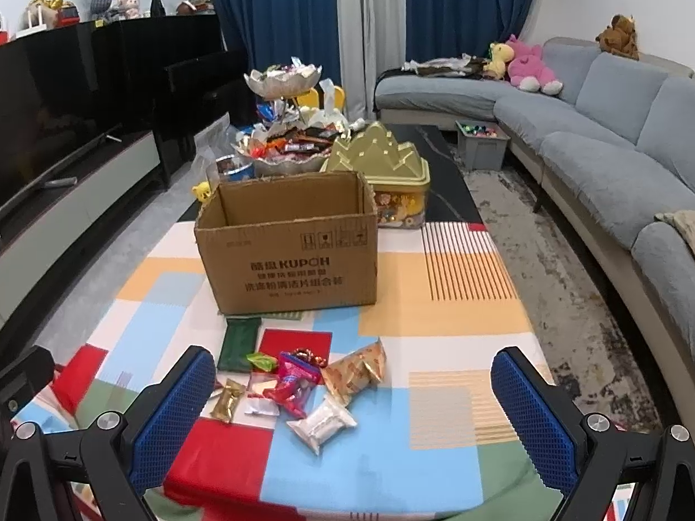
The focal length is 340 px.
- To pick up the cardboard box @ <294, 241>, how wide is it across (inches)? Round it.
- Something like 9 inches.
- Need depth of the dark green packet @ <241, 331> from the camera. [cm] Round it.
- I'd estimate 45 centimetres.
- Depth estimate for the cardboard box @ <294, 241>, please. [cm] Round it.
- I'd say 41 centimetres.
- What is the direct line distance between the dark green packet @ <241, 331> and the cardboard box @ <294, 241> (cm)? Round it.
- approx 15 centimetres
